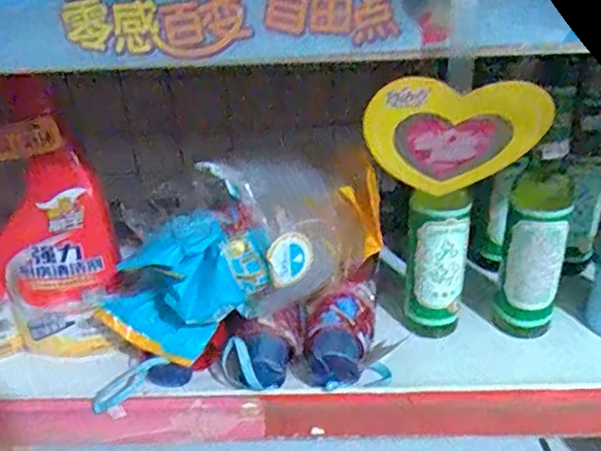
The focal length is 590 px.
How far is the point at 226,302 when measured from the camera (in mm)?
438

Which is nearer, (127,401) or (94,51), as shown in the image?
(94,51)

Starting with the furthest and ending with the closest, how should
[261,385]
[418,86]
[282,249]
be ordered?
[261,385], [282,249], [418,86]

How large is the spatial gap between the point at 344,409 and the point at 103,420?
18.5cm

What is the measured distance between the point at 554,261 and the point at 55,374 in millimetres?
430

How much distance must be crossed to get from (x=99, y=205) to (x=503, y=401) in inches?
13.37

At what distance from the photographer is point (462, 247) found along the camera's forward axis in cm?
48.1

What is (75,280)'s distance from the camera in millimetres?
474

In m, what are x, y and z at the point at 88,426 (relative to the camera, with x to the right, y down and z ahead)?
(-0.162, 0.154, 0.452)

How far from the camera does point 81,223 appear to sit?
0.452m

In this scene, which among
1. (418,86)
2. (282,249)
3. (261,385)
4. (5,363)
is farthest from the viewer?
(5,363)

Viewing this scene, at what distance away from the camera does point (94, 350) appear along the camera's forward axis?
50.7 centimetres

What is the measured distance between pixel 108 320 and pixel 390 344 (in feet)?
0.776

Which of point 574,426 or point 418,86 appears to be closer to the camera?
point 418,86

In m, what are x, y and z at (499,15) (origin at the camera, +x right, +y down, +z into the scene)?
(0.098, -0.104, 0.291)

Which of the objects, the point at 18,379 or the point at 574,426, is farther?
the point at 18,379

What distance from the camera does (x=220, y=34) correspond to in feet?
0.981

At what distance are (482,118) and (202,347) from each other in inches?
11.07

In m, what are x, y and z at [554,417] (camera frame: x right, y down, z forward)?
(0.194, 0.146, 0.451)

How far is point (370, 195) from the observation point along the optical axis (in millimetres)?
457

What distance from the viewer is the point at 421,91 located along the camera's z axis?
28.7 cm

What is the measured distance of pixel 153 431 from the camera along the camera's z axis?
456 mm

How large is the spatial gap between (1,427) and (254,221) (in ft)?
0.837
